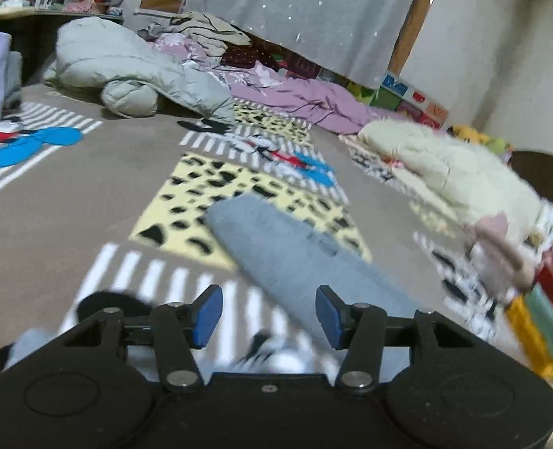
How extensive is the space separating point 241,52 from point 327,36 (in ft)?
1.635

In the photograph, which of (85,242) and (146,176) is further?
(146,176)

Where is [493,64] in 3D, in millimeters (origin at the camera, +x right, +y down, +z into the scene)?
(1500, -1094, 1371)

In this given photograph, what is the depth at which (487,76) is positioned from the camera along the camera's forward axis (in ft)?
4.676

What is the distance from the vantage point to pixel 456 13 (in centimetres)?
121.7

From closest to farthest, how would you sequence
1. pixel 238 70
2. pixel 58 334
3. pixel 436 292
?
pixel 58 334 → pixel 436 292 → pixel 238 70

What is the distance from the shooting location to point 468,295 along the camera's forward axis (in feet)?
1.471

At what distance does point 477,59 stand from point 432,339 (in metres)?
2.141

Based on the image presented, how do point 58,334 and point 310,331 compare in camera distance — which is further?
point 310,331

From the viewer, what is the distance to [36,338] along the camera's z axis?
138mm

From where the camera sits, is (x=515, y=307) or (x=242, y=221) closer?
(x=242, y=221)

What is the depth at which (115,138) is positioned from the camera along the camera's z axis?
0.417 meters

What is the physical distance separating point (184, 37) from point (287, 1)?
0.587 m

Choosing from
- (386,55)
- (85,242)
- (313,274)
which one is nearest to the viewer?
(85,242)

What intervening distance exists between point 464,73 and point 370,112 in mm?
916

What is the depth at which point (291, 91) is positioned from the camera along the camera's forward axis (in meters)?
1.129

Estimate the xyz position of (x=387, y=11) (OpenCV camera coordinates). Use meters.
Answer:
(0.590, -1.111, 1.158)

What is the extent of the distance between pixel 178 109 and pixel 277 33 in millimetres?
951

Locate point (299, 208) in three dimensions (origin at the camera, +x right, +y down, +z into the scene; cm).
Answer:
(3.6, -2.5, 45.5)

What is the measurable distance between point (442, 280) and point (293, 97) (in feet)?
3.064

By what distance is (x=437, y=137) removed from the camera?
1001 millimetres

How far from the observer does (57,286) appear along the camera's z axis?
0.590 ft

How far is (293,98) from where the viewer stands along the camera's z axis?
1.121 metres
